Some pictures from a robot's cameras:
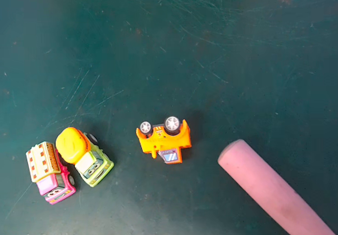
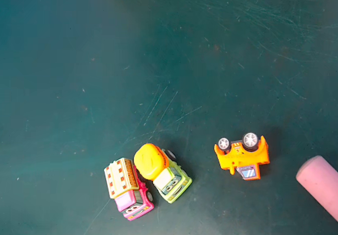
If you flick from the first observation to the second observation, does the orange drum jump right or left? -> right
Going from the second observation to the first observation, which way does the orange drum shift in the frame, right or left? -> left
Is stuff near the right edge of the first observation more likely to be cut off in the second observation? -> yes
